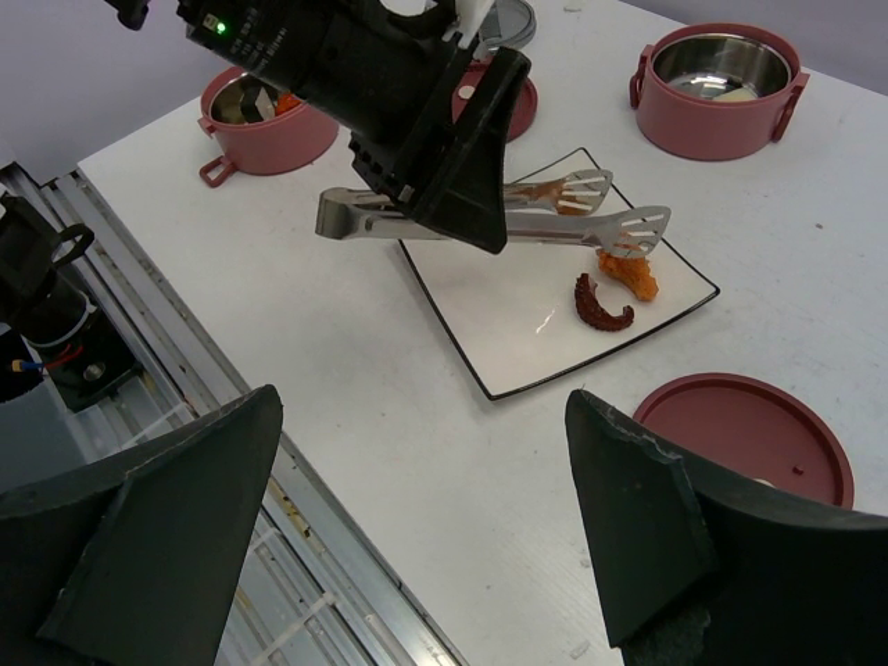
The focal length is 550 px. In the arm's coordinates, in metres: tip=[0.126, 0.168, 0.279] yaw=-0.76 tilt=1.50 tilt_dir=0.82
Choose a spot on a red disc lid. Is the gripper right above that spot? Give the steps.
Red disc lid: pixel (738, 422)
Where the gripper would land: (484, 591)
Offset right in the image ≈ 0.194 m
Offset up in the image ≈ 0.111 m
Image right, in the arm's axes = (cos(yaw), sin(yaw)) = (cos(-0.76), sin(-0.76)) = (0.725, -0.689)
Image up, in the arm's axes = (-sin(yaw), cos(yaw)) = (0.689, 0.725)
Move = offset right × image right + offset up × image up = 0.194 × (0.725, -0.689) + 0.111 × (0.689, 0.725) = (0.217, -0.053) m
Goal = tip + move = (0.126, 0.168) + (0.217, -0.053) = (0.343, 0.115) m
Length of the move = √(0.217² + (-0.053)²) = 0.223 m
Lined up (within 0.02 m)? 0.223 ≥ 0.02, so no
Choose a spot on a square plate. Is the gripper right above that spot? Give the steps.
Square plate: pixel (507, 311)
Where the gripper would land: (484, 591)
Offset right in the image ≈ 0.028 m
Offset up in the image ≈ 0.224 m
Image right, in the arm's axes = (cos(yaw), sin(yaw)) = (cos(-0.76), sin(-0.76)) = (0.725, -0.689)
Image up, in the arm's axes = (-sin(yaw), cos(yaw)) = (0.689, 0.725)
Move = offset right × image right + offset up × image up = 0.028 × (0.725, -0.689) + 0.224 × (0.689, 0.725) = (0.175, 0.143) m
Goal = tip + move = (0.126, 0.168) + (0.175, 0.143) = (0.301, 0.311) m
Length of the move = √(0.175² + 0.143²) = 0.226 m
Lined up (within 0.02 m)? 0.226 ≥ 0.02, so no
